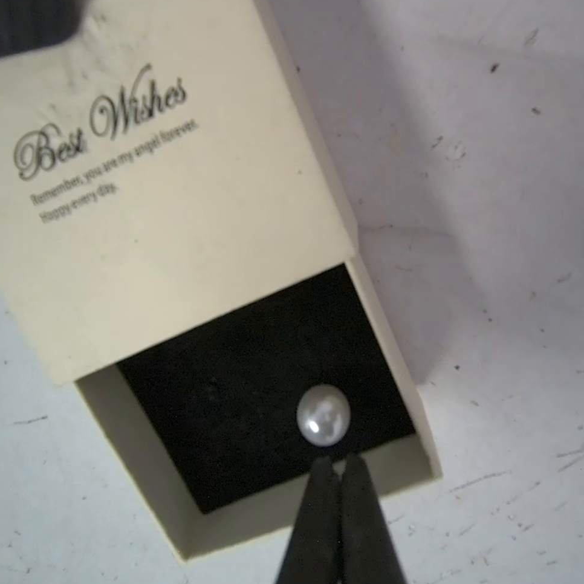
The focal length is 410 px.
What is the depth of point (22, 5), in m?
0.074
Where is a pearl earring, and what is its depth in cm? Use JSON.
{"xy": [322, 416], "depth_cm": 11.0}
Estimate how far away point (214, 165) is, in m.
0.086
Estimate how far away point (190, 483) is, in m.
0.125
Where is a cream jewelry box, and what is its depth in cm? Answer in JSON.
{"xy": [138, 147], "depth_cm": 8.5}
